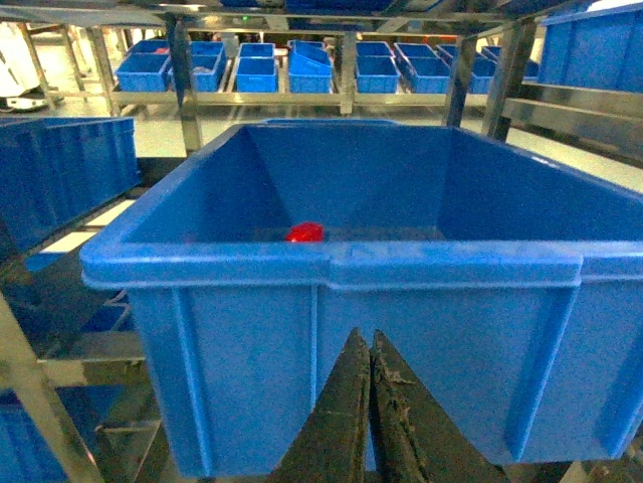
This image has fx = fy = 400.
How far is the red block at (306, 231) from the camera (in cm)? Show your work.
Real span ≈ 5.2 cm
Edge pixels: (289, 231), (324, 231)
Apparent span = 324 - 289 = 35 px
Distance = focal length * real span / apparent span = 400 * 5.2 / 35 = 59.4 cm
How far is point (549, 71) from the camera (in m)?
1.000
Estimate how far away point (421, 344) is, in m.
0.218
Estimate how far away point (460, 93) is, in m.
0.954
